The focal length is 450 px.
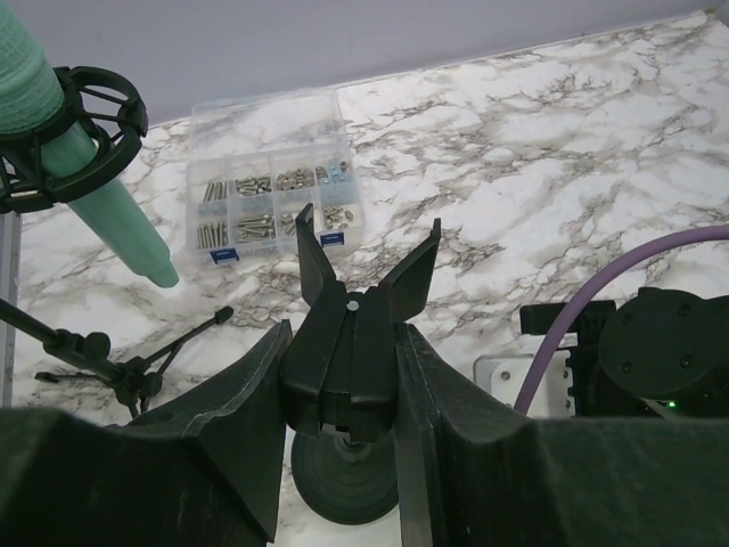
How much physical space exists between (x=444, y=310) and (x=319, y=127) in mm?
316

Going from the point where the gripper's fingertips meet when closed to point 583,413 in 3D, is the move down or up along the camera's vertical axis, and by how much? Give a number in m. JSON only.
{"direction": "down", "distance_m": 0.070}

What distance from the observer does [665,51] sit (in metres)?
0.709

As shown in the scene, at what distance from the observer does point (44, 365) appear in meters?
0.456

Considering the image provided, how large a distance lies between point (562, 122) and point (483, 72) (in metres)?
0.145

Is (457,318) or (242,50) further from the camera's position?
(242,50)

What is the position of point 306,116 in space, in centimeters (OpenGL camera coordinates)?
(-8.5, 22.9, -62.8)

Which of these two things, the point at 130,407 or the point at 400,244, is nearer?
the point at 130,407

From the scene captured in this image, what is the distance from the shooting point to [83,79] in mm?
245

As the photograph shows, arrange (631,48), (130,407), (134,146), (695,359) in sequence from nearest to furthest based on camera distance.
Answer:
(695,359), (134,146), (130,407), (631,48)

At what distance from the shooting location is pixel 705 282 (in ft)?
1.674

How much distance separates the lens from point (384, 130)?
618 millimetres

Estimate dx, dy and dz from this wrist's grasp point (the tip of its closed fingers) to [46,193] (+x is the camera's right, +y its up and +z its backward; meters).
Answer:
(-0.146, 0.059, -0.060)

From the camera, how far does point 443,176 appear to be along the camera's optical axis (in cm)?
58.0

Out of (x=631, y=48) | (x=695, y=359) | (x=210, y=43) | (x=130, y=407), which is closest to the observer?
(x=695, y=359)

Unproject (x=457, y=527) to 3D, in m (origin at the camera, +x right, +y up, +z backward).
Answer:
(0.012, -0.034, -0.061)

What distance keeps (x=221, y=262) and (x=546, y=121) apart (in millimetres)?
484

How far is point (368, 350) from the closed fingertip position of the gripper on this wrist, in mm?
26

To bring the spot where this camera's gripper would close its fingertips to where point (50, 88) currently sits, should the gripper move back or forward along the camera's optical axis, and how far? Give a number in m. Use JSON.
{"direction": "forward", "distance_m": 0.059}

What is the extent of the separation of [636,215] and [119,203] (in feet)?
1.853

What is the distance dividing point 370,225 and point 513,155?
0.224 m

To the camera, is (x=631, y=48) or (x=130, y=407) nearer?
(x=130, y=407)

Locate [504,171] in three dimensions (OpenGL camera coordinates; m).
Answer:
(0.180, 0.141, -0.586)

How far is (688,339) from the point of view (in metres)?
0.206

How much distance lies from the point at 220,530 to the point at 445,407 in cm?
4.2

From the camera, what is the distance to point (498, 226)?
1.783 feet

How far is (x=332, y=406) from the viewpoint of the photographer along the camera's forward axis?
0.116 m
